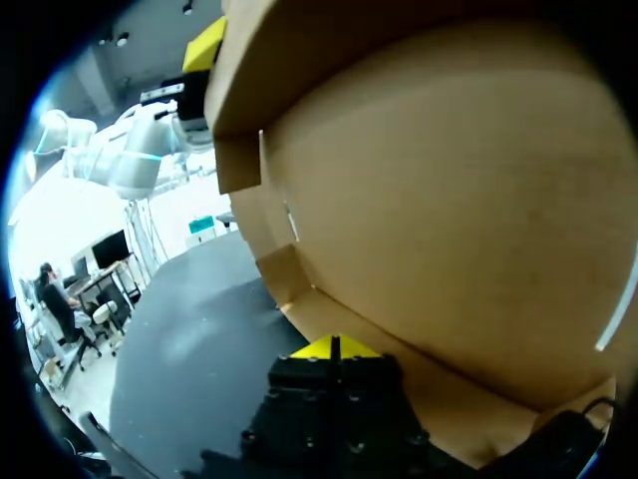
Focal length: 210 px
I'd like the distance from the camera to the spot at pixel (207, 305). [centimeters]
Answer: approx. 18.9 centimeters
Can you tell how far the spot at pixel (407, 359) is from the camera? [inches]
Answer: approx. 3.8 inches
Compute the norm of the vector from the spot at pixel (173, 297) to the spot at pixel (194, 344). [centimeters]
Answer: approx. 13.7 centimeters
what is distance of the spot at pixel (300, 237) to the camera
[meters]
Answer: approx. 0.153 meters
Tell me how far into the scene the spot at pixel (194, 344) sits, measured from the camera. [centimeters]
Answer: approx. 13.1 centimeters
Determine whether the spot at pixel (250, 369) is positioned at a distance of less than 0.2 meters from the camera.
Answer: yes
